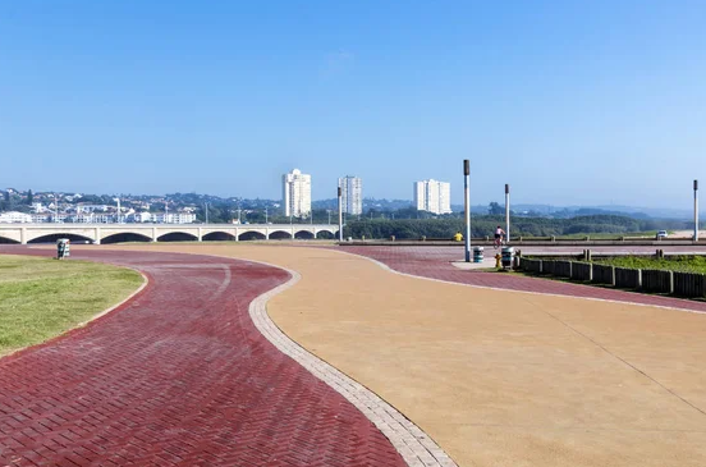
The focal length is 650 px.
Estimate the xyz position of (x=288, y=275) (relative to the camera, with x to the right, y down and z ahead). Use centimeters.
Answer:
(-260, 171, 2604)

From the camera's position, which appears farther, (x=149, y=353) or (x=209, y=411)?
(x=149, y=353)

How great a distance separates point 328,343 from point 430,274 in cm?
1465

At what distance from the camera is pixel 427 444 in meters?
6.69

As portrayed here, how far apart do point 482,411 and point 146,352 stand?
6300mm

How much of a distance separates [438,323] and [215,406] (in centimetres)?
731

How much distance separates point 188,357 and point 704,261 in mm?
27431

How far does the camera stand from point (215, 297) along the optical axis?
19.0m

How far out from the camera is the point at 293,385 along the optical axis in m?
9.07

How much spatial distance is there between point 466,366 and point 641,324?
5958 mm

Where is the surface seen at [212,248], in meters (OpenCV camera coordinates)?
(-10.56, 1.17, 48.73)

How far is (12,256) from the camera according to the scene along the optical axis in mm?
40503

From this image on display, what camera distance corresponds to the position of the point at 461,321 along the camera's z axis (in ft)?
47.7

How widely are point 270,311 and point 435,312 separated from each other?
411cm

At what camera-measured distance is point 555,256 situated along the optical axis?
33.6 m

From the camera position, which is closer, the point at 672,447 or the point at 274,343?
the point at 672,447

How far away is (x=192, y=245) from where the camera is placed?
5559cm

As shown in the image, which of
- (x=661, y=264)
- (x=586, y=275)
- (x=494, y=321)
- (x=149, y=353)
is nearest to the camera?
(x=149, y=353)

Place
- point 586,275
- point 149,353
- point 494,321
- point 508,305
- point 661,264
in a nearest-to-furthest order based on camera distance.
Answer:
point 149,353 → point 494,321 → point 508,305 → point 586,275 → point 661,264

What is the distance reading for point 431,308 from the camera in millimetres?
16531

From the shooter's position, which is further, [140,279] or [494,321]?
[140,279]

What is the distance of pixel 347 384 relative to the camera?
9.14 meters

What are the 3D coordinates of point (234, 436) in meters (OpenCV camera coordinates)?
(-1.26, 2.17, 6.89)
